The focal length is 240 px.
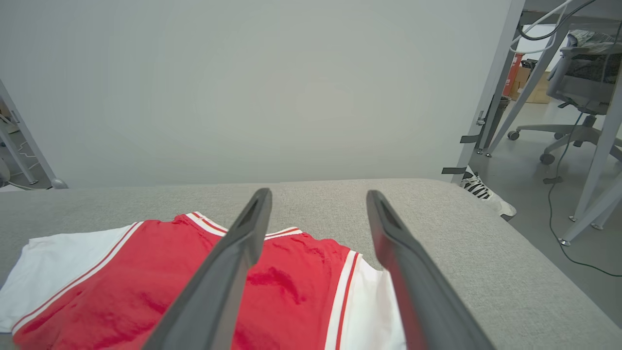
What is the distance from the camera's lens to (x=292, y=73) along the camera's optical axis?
1.615 feet

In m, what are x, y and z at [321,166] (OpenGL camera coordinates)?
(0.031, 0.020, -0.602)

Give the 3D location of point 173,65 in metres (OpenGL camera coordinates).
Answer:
(-0.283, 0.225, -0.491)

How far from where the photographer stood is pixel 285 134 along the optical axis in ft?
1.84

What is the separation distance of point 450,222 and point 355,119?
11.58 inches

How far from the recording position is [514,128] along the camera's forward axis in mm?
1624

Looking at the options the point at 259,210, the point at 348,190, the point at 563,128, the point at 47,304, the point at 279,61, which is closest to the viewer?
the point at 259,210

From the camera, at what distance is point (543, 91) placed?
215.9 centimetres

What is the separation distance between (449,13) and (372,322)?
1.704ft

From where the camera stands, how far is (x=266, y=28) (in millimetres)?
452

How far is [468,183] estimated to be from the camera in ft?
2.43

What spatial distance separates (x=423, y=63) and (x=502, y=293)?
42.0 centimetres

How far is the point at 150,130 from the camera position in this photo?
0.56 meters

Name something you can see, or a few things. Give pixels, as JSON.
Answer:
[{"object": "office chair", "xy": [578, 62]}]

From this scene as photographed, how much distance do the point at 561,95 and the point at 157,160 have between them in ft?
6.01

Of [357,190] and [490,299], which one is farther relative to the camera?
[357,190]

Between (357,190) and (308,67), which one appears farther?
(308,67)

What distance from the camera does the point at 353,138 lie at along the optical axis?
0.56 meters
